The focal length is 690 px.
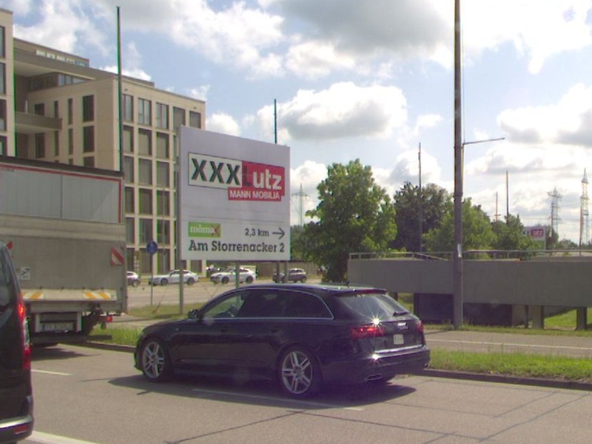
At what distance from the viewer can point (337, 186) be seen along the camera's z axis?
38.6 m

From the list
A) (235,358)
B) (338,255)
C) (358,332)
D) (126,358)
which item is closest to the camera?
(358,332)

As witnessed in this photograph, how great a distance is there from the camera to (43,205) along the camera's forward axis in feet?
48.7

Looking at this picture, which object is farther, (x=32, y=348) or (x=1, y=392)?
(x=32, y=348)

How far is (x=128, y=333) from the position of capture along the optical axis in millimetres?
16910

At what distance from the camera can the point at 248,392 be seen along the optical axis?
31.4ft

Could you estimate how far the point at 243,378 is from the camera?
966 cm

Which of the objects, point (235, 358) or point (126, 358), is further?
point (126, 358)

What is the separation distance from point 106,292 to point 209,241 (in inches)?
357

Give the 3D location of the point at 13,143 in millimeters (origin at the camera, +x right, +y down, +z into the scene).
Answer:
(-28003, -7432, 77671)

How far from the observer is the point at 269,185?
26.5 m

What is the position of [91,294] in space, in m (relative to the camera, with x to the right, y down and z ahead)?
(-4.09, 1.46, 15.12)

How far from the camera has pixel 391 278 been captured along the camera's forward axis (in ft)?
92.6

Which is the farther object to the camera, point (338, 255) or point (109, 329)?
point (338, 255)

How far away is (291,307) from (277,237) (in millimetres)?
17472

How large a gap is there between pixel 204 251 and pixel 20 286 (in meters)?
18.5

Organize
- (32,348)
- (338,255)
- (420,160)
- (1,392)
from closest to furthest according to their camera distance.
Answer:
1. (1,392)
2. (32,348)
3. (338,255)
4. (420,160)

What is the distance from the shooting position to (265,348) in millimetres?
9332

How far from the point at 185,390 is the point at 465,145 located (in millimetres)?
9298

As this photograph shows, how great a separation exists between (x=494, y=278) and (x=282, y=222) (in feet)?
30.5

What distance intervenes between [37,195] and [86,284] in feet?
6.26

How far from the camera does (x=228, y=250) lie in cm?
2502

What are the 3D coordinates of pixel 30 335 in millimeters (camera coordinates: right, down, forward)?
(-2003, 854, 5764)
